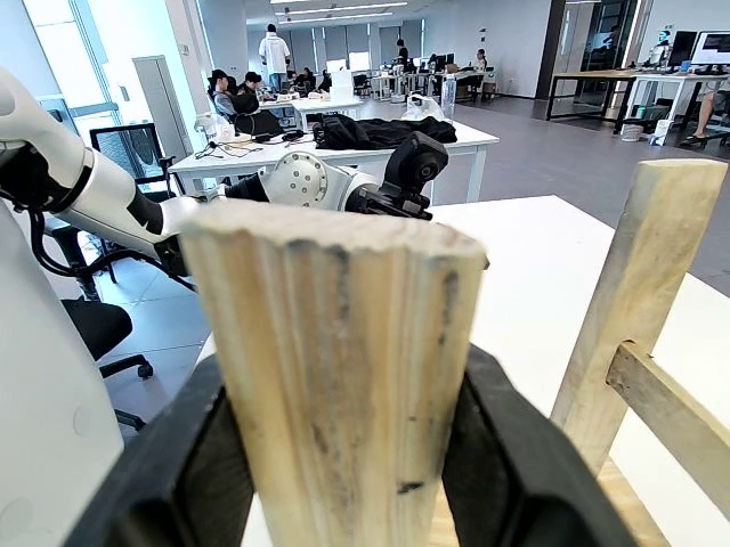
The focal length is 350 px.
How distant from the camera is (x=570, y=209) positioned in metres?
0.74

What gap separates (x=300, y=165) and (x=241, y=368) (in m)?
0.36

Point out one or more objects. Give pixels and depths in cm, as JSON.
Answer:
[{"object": "leg", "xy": [343, 377], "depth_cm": 6.3}]

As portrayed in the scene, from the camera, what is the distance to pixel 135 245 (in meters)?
0.37

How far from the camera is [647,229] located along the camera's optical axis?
0.15 meters

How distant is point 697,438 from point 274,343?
0.19 metres

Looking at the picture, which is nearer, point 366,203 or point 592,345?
point 592,345

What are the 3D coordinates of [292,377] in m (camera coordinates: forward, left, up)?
(0.063, 0.012, -0.013)

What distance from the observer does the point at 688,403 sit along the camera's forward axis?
0.15 metres

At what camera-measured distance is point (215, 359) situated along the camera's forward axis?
0.07m

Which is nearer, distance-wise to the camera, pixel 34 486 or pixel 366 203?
pixel 34 486

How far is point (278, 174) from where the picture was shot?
0.39 metres

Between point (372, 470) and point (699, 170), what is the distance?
0.576ft

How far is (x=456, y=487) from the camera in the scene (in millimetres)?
71

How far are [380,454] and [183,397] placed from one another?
0.04 metres

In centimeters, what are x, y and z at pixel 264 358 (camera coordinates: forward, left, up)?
(6.2, 1.7, -1.0)

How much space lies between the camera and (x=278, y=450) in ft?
0.23

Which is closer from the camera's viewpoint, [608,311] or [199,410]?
[199,410]
